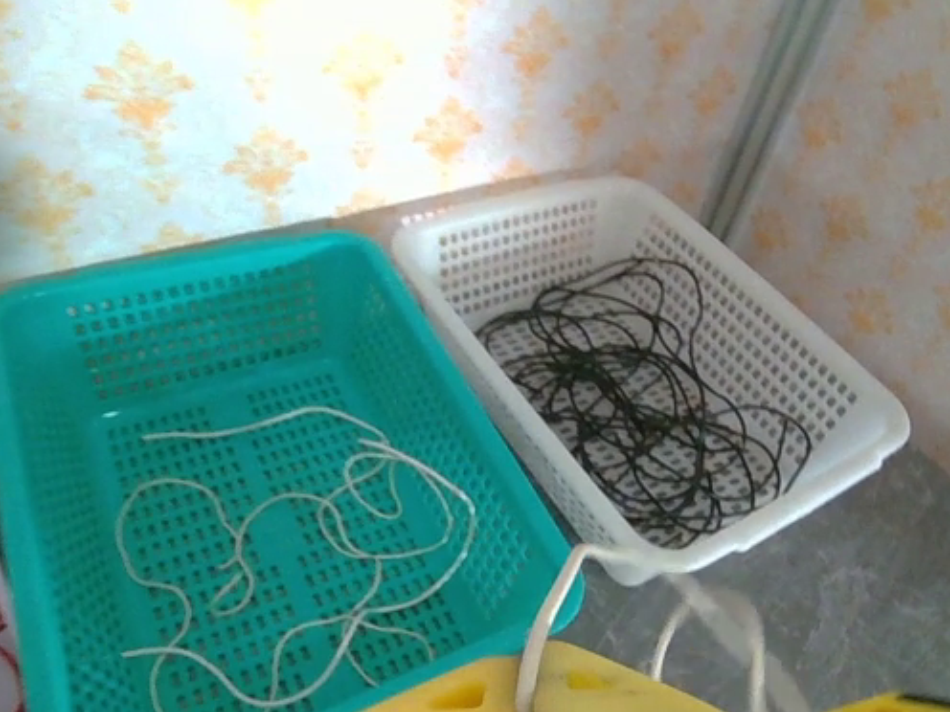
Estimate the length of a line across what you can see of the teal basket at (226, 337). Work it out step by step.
Real size: about 26.4 cm
Opposite edges: (11, 587), (461, 377)
Apparent size = sqrt((461 - 11)^2 + (587 - 377)^2) = 497 px
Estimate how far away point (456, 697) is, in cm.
7.8
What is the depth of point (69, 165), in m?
0.455
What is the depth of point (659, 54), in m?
0.649
